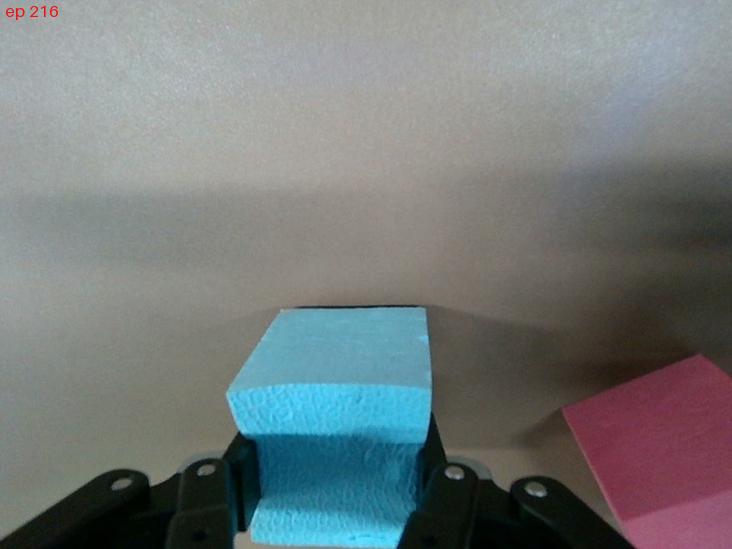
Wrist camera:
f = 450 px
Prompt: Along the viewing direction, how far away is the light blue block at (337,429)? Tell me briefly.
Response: Roughly 5.0 in.

